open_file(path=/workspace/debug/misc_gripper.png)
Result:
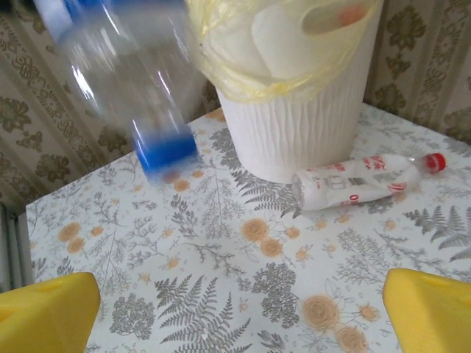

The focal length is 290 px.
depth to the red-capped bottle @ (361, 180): 438 millimeters
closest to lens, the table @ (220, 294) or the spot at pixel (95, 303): the spot at pixel (95, 303)
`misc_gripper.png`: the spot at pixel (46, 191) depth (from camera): 642 millimeters
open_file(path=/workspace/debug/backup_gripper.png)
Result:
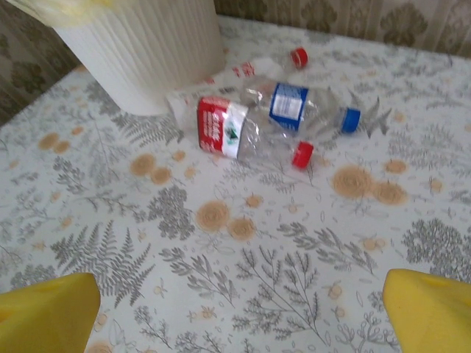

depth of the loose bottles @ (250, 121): 353 millimeters
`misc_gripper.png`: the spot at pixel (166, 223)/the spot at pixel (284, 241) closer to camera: the spot at pixel (284, 241)
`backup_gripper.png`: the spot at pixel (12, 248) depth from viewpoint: 391 millimeters
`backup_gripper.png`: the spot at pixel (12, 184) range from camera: 463 millimeters
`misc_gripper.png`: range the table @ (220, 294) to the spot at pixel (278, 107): 257 millimeters
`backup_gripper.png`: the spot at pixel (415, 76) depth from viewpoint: 415 millimeters
